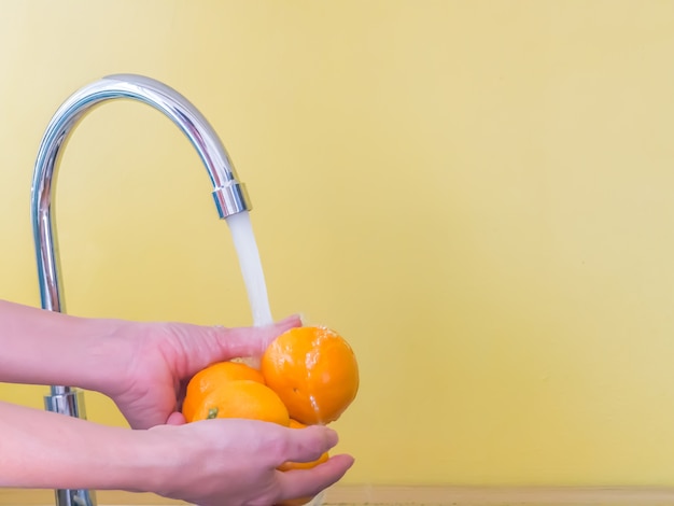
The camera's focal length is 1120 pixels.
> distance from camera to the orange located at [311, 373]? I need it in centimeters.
Along the camera's viewing axis, the orange located at [311, 373] is 75.9 centimetres out.
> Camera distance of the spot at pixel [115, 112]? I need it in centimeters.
In camera coordinates, the spot at pixel [115, 112] has a depth of 111.0 centimetres.
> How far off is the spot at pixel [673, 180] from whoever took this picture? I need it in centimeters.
The camera sees the spot at pixel [673, 180] at a depth of 97.6 centimetres.
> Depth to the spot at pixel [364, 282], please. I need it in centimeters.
In this image, the depth of the spot at pixel [364, 282] is roughly 104.9 centimetres.
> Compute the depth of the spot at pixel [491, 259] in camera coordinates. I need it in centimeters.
Measured from the camera, the spot at pixel [491, 259] is 101.7 centimetres away.
